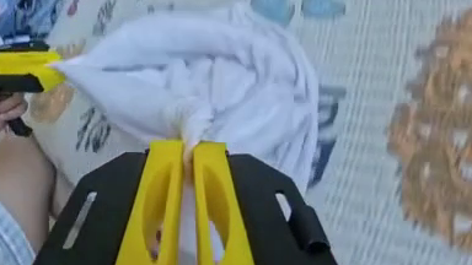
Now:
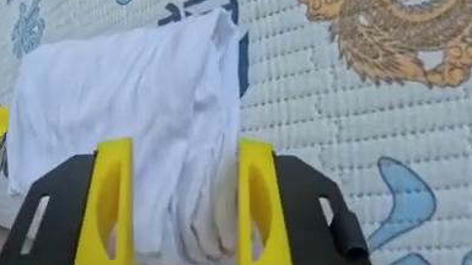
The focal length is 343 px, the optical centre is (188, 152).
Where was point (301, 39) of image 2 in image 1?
[375, 164]
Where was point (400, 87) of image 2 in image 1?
[429, 235]
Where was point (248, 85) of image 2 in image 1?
[320, 180]
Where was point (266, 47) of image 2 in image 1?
[345, 156]
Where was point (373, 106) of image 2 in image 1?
[403, 240]
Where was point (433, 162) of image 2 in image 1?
out of view
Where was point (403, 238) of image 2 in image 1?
out of view
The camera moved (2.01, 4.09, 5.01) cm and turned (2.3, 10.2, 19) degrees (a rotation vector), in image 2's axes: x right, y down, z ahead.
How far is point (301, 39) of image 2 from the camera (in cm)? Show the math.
Match in image 1: (375, 164)
Lens distortion: too large to triangulate
Depth by eye ≈ 16.6 cm
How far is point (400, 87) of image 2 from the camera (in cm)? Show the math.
Match in image 1: (429, 235)
Lens distortion: too large to triangulate
Depth by eye ≈ 13.6 cm
